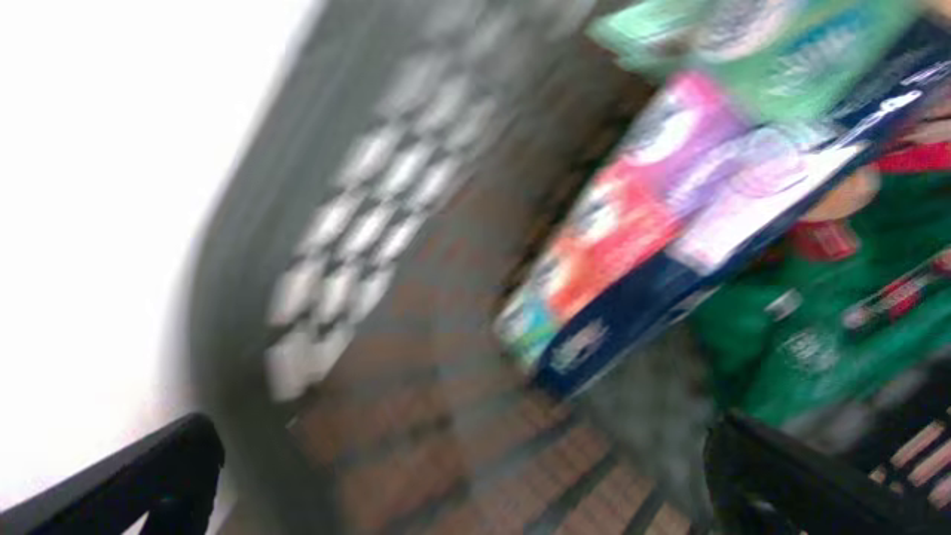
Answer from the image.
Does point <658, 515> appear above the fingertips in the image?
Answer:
no
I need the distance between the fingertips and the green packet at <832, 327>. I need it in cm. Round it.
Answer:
23 cm
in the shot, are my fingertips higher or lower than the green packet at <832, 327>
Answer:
lower
